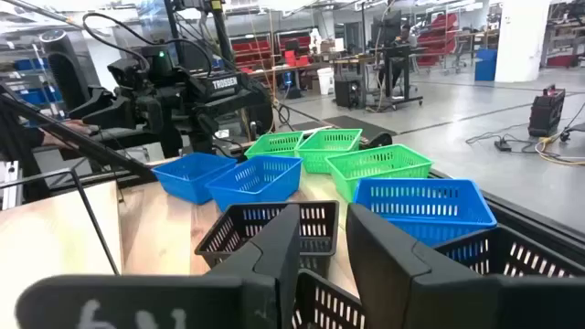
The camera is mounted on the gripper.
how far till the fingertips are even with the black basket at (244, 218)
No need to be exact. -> 259 millimeters
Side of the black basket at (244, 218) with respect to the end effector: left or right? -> left
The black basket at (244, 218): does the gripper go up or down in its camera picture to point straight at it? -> down
